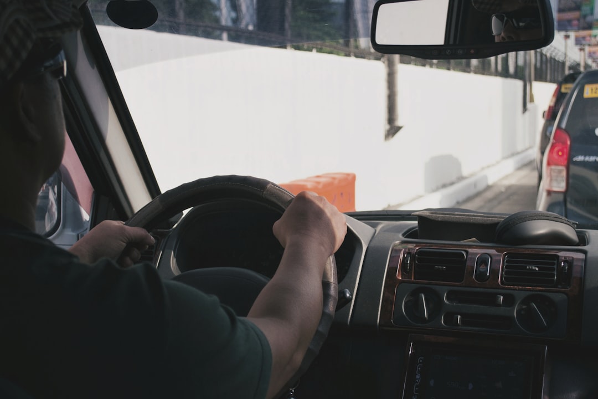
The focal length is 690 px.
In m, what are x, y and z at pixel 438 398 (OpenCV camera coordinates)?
(0.44, 0.63, 2.20)

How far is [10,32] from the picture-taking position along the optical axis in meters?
1.09

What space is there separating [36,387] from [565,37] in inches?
748

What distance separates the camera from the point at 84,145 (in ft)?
10.7

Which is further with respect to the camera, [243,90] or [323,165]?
[323,165]

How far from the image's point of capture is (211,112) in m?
7.95

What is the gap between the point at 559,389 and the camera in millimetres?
2125

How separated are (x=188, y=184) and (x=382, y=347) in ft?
2.83

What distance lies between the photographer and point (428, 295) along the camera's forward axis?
2.37 m

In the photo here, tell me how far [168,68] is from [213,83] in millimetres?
1024

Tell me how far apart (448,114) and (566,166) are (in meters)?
9.16

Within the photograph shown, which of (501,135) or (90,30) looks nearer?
(90,30)

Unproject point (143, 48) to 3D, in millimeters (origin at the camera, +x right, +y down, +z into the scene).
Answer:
(-1365, -1321, 6074)

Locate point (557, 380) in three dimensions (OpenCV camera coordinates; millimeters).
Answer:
(794, 558, 2133)

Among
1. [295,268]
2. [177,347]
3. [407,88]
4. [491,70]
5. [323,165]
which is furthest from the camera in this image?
[491,70]

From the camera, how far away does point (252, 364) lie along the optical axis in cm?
115

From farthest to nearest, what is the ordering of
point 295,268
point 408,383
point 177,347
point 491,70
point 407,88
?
point 491,70
point 407,88
point 408,383
point 295,268
point 177,347

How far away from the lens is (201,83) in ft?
25.5

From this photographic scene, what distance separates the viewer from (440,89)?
14094 mm

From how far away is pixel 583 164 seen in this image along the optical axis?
5.62 metres

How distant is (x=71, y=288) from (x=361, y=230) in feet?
5.25

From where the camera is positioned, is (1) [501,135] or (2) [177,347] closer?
(2) [177,347]

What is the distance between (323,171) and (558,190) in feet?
16.2
